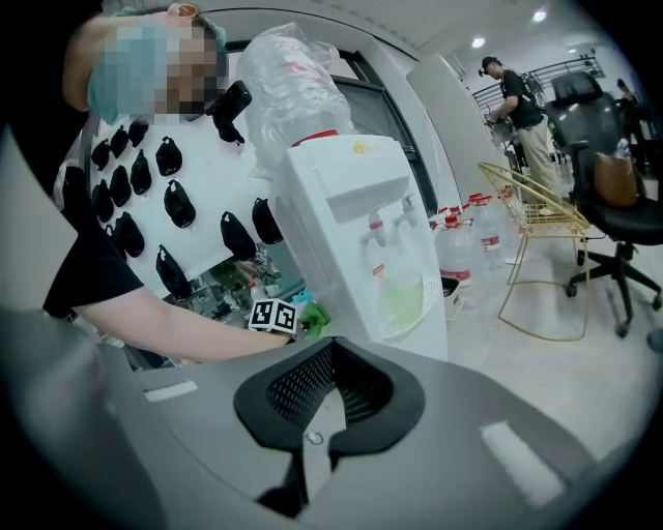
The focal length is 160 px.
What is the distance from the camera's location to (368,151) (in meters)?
0.260

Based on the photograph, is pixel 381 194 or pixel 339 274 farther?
pixel 381 194

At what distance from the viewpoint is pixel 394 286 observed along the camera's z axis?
1.004 ft

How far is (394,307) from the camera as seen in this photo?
311 millimetres

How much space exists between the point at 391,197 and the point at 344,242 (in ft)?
0.608

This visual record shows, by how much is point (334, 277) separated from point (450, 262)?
2.477ft

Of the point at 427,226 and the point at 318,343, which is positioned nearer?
the point at 318,343

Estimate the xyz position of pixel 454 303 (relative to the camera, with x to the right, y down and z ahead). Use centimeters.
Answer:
(58.2, 20.7, 63.5)

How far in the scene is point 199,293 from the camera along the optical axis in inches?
27.59

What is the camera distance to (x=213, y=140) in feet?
2.052

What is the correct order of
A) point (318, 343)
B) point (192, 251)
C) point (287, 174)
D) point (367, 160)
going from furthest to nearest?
point (192, 251), point (367, 160), point (287, 174), point (318, 343)

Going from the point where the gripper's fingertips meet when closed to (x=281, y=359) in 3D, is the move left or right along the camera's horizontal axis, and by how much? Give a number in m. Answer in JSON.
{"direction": "left", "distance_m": 0.021}

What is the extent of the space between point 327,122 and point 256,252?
722 millimetres

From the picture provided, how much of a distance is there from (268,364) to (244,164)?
1010 millimetres

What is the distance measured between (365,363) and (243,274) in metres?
0.935

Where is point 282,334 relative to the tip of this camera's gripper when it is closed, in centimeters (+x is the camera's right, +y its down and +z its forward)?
(-10.2, 10.3, 19.7)

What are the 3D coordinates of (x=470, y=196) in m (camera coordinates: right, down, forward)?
(1.098, -0.524, 0.963)

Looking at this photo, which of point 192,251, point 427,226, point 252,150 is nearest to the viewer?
point 427,226

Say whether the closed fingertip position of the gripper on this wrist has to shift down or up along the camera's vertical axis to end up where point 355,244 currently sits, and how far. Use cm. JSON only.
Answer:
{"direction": "up", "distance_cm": 8.4}

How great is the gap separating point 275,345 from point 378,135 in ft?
5.118

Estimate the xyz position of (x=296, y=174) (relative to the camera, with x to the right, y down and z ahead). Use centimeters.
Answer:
(-5.5, -12.8, 21.0)

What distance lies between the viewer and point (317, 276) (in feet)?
1.164

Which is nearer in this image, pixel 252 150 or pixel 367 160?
pixel 367 160

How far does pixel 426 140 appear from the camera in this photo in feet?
3.785

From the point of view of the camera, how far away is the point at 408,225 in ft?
1.176

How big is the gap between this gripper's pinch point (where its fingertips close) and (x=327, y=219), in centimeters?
17.1

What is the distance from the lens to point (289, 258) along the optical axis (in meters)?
0.955
